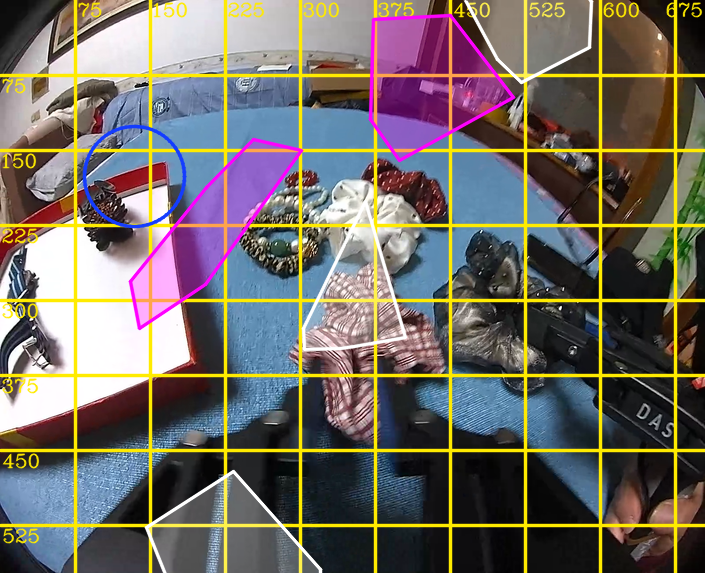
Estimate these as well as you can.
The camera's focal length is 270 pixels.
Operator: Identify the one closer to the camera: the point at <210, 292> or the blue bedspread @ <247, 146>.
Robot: The point at <210, 292>.
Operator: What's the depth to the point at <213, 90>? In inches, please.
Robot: 45 in.
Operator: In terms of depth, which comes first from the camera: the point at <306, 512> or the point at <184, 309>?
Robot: The point at <306, 512>.
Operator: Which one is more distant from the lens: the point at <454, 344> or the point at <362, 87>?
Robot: The point at <362, 87>.
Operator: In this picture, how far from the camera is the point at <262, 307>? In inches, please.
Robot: 6 in.
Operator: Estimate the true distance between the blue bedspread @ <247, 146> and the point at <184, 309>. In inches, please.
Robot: 13 in.
